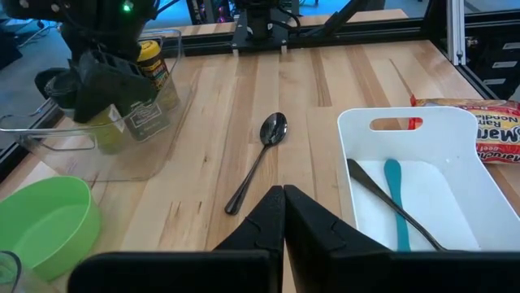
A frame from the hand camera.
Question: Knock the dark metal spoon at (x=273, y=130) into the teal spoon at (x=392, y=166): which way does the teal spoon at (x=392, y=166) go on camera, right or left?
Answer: Right

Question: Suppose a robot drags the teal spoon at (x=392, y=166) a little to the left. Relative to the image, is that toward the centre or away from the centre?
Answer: Toward the centre

